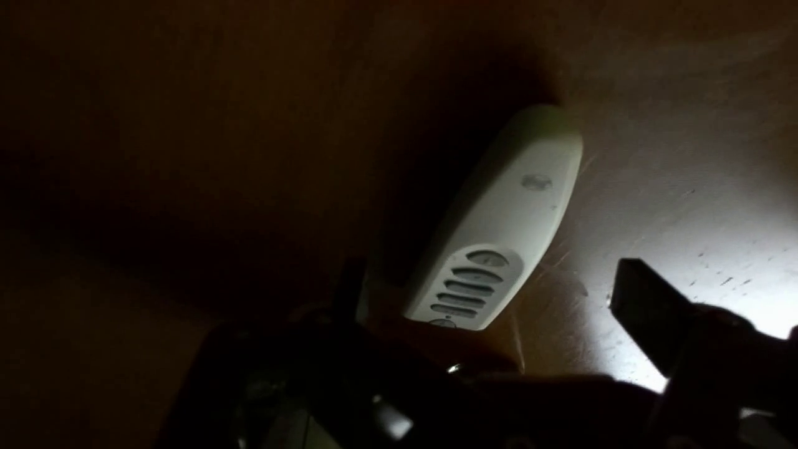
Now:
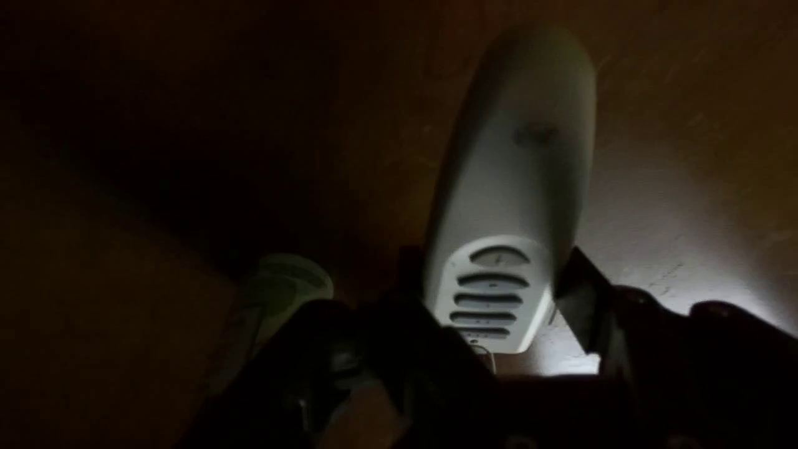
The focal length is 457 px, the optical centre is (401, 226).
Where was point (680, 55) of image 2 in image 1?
[663, 137]
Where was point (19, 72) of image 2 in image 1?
[78, 216]
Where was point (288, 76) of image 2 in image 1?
[301, 194]
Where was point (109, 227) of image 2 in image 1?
[169, 317]
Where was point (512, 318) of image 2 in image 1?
moved
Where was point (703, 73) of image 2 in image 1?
[689, 148]
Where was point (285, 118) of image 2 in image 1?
[303, 224]
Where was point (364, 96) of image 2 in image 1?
[370, 201]
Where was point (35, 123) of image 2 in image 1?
[97, 250]
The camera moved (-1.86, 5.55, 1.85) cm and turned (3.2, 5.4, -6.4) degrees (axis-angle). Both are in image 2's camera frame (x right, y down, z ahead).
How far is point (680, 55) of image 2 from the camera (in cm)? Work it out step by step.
In image 1: (663, 137)
Lens distortion: small
With the camera's turn undone = (663, 137) rotated by (-3.2, -5.4, 6.4) degrees = (613, 192)
Disparity in y = 192 - 55 = 137 px
Pixels from centre = 192 - 226 = -34 px
Depth = (focal length * move down - pixels from centre * move ahead) / disparity = (457 * 5.55 - (-34) * 1.85) / 137 = (2536.35 - (-62.9)) / 137 = 2599.25 / 137 = 19.0 cm
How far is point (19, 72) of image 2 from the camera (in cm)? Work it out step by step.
In image 1: (78, 216)
Lens distortion: small
With the camera's turn undone = (78, 216) rotated by (-3.2, -5.4, 6.4) degrees = (11, 201)
Disparity in y = 201 - 72 = 129 px
Pixels from centre = 201 - 226 = -25 px
Depth = (focal length * move down - pixels from centre * move ahead) / disparity = (457 * 5.55 - (-25) * 1.85) / 129 = (2536.35 - (-46.25)) / 129 = 2582.6 / 129 = 20.0 cm
